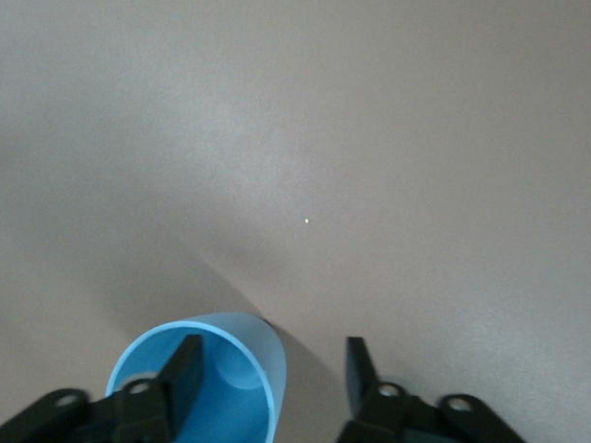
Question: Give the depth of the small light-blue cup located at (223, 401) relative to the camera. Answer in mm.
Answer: 250 millimeters.

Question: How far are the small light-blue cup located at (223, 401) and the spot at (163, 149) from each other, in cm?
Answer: 18.8 centimeters.

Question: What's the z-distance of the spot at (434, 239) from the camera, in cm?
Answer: 26.1 centimeters.

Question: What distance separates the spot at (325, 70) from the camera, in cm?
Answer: 27.8 centimeters.

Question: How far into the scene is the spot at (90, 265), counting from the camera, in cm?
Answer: 28.3 centimeters.

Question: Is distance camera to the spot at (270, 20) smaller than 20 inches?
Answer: Yes.

